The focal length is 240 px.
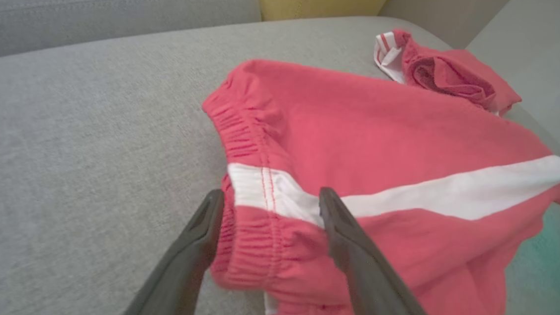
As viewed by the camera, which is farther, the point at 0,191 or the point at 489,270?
the point at 489,270

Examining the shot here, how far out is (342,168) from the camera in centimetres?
14.4

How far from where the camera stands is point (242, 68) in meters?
0.134

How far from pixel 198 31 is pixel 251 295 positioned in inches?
10.09

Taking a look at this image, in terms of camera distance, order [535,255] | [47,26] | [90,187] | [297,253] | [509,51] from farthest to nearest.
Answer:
[509,51], [47,26], [535,255], [90,187], [297,253]

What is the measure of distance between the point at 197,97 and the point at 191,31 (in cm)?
11.1

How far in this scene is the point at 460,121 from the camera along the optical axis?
17.2cm

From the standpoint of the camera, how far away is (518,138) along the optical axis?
0.183 meters

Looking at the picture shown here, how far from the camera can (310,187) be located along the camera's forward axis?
131 mm

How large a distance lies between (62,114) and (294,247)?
0.169 metres

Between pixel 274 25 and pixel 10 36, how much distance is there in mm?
309

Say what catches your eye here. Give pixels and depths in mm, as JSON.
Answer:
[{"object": "waistband", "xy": [250, 223], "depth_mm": 92}]

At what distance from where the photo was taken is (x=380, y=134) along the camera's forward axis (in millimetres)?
161

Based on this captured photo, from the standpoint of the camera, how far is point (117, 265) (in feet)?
0.354

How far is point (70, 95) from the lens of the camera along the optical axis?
16.1 cm

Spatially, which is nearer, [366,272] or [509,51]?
[366,272]

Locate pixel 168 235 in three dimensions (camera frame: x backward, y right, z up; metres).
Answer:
(-0.122, -0.059, -0.041)

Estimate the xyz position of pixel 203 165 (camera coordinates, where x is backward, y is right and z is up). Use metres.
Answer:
(-0.152, -0.049, -0.005)
